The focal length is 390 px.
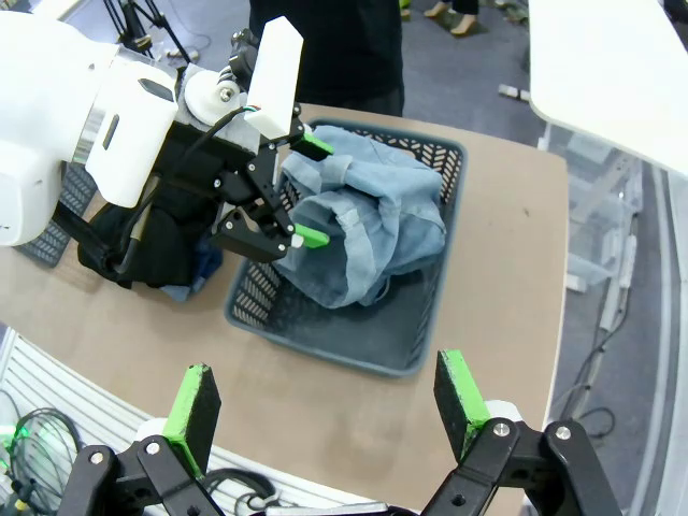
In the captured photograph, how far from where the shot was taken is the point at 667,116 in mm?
644

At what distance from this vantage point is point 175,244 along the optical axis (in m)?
0.508

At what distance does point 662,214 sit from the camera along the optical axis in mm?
1463

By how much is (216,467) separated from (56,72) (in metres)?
0.627

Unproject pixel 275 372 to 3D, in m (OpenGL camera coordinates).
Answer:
(-0.092, -0.140, -0.508)

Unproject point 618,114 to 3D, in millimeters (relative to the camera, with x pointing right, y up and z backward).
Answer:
(592, 331, -650)

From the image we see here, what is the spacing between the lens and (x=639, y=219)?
1486 millimetres

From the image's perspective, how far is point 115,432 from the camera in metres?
0.619

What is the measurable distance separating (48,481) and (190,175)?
818 millimetres

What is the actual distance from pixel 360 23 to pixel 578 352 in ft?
4.473

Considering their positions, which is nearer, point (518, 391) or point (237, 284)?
point (237, 284)

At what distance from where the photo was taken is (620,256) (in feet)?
4.563

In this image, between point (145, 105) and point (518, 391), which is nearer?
point (145, 105)

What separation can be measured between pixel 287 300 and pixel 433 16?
2.417 meters

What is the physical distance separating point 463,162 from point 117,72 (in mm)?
396

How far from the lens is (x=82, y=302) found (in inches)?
22.62

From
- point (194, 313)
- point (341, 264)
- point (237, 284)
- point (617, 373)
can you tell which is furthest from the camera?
point (617, 373)

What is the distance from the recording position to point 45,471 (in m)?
0.588

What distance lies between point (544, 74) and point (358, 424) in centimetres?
78.0

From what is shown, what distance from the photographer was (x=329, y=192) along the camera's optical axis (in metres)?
0.367

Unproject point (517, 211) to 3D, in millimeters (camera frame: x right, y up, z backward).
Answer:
(271, 89, -568)

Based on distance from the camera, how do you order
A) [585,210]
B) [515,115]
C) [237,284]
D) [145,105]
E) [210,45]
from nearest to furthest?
[145,105] → [237,284] → [585,210] → [515,115] → [210,45]

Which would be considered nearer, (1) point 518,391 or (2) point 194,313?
(1) point 518,391
